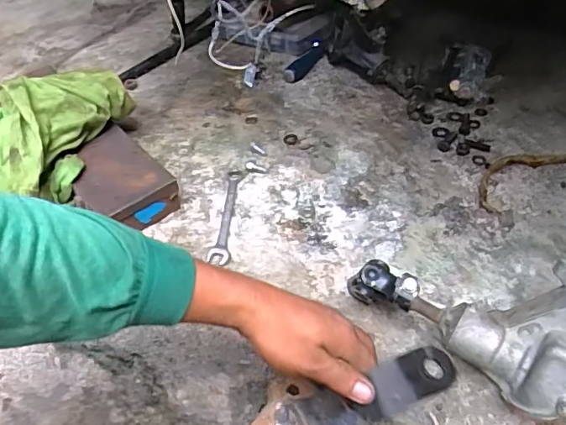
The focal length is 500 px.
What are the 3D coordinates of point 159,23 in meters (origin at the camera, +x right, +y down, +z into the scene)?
(-0.276, -0.421, 1.107)

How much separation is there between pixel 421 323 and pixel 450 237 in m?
0.143

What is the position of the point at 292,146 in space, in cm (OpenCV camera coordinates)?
(1.5, -10.4, 78.0)

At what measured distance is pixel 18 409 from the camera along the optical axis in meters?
0.546

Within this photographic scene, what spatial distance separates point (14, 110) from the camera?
641 millimetres

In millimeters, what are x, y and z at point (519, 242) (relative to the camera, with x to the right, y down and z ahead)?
(296, 37, 620)

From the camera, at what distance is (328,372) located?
1.316ft

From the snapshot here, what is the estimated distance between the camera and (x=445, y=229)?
25.52 inches

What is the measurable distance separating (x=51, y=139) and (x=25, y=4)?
3.129ft

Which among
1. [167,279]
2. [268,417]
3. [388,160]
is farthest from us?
[388,160]

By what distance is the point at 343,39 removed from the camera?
0.877 meters

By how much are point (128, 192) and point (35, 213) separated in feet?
1.044

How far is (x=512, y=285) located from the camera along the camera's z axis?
22.75 inches

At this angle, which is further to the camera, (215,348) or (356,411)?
(215,348)

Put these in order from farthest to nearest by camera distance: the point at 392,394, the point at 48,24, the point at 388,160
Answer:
the point at 48,24 → the point at 388,160 → the point at 392,394

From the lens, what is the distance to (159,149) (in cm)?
78.9

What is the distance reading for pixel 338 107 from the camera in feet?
2.792

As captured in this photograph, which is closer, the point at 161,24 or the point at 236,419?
the point at 236,419

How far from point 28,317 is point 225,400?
0.246m

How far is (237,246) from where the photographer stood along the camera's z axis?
0.638m

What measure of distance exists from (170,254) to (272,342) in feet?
0.347

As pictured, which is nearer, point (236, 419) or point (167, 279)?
point (167, 279)

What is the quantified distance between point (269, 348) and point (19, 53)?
1078mm
